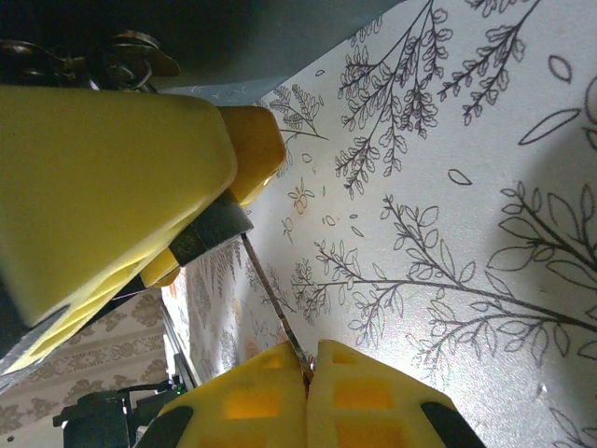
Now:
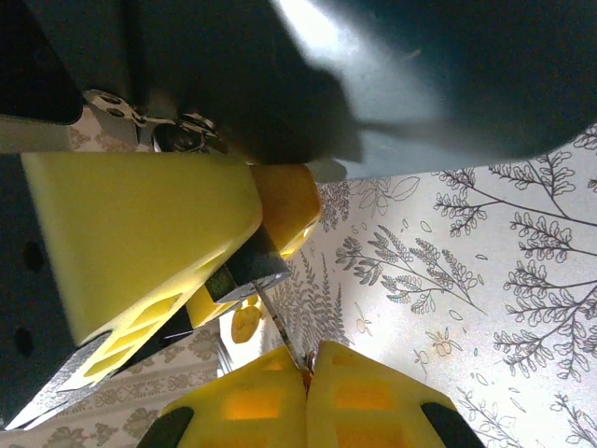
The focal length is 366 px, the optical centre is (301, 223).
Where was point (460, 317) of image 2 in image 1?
[307, 161]
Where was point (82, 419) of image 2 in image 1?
[15, 395]
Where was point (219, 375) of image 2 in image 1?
[166, 341]
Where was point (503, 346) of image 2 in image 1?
[340, 172]
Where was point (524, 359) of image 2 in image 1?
[356, 177]
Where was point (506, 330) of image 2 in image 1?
[341, 152]
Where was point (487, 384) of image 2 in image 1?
[332, 225]
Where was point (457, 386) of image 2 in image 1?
[311, 243]
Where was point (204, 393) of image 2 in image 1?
on the gripper
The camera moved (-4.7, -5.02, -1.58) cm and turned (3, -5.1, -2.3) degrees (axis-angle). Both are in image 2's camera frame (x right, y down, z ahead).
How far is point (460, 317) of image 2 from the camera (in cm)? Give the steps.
In image 1: (307, 161)
Lens distortion: small
Corrected for the turn = (307, 161) rotated by (-3, 5.1, 2.3) degrees = (342, 181)
Shift in y = 181 - 317 = -136 px
Pixels from centre = 181 - 223 = -42 px
Depth = (focal length × move down - pixels from centre × move ahead) / shift = (366 × (-5.02) - (-42) × (-1.58)) / (-136) = (-1837.32 - 66.36) / (-136) = -1903.68 / (-136) = 14.0 cm
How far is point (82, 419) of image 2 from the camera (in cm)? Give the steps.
In image 1: (15, 395)
Lens distortion: small
Corrected for the turn = (15, 395) rotated by (-3, 5.1, 2.3) degrees = (51, 396)
Shift in x = 51 - 82 = -31 px
Pixels from centre = 51 - 301 = -250 px
Depth = (focal length × move right - pixels from centre × move ahead) / shift = (366 × (-4.7) - (-250) × (-1.58)) / (-31) = (-1720.2 - 395) / (-31) = -2115.2 / (-31) = 68.2 cm
